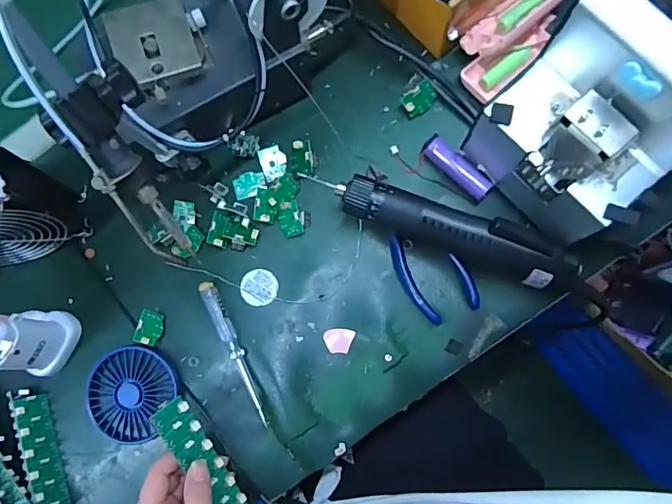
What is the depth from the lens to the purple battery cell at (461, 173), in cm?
44.3
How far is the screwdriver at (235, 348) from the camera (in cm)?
44.7
